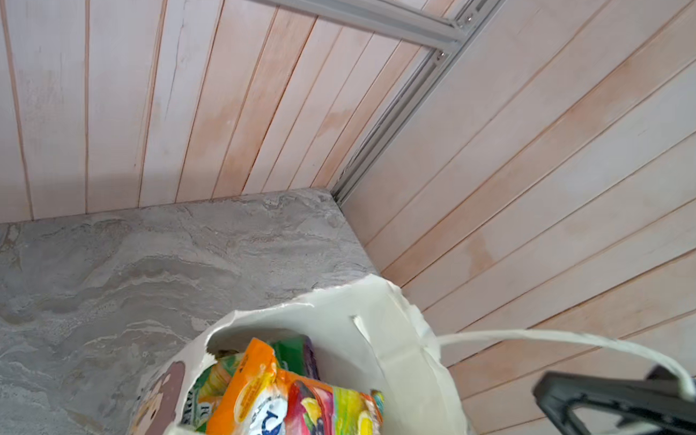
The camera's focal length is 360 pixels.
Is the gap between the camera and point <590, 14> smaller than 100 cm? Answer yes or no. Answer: yes
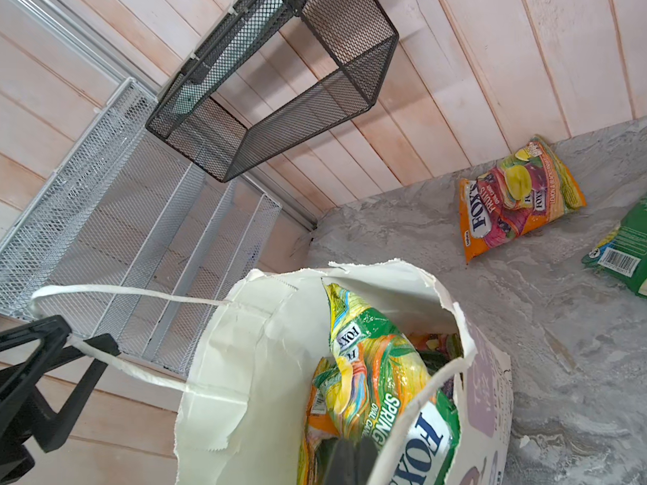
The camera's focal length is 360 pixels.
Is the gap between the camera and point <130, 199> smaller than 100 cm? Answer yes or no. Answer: yes
